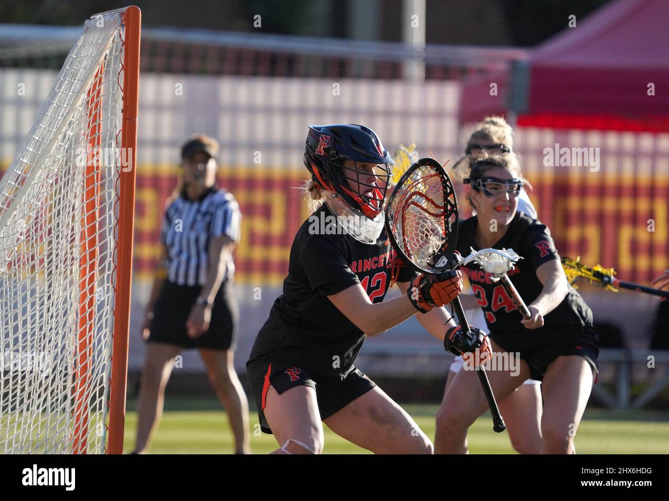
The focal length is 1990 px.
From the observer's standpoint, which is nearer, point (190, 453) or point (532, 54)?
point (190, 453)

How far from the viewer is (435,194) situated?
343 inches

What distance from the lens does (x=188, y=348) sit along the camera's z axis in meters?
15.1

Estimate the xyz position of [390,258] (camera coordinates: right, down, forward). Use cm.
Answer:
(26, 4, 934)

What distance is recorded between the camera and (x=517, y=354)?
10671 millimetres

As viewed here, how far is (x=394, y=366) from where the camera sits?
21796 mm

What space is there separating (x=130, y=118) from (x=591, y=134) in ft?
43.4

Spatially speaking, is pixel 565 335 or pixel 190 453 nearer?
pixel 565 335

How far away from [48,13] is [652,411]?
761 inches

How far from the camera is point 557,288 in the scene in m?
9.95

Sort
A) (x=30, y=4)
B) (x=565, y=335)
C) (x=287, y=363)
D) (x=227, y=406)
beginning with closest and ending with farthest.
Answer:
(x=287, y=363) < (x=565, y=335) < (x=227, y=406) < (x=30, y=4)

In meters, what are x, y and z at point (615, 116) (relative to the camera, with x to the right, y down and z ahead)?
(2.83, -1.35, 20.01)

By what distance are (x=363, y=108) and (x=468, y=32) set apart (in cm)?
1828

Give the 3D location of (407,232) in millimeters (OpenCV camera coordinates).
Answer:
(306, -76, 8367)

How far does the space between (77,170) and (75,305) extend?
0.65 m

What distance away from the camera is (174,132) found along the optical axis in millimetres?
21002

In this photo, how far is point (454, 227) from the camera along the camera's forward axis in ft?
28.7

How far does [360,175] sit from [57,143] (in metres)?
1.55

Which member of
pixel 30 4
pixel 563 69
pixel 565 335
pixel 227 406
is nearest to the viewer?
pixel 565 335

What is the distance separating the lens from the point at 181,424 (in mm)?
17502

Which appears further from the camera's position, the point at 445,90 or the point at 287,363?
the point at 445,90

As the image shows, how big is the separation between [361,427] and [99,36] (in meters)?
2.20

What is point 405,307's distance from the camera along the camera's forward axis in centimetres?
814
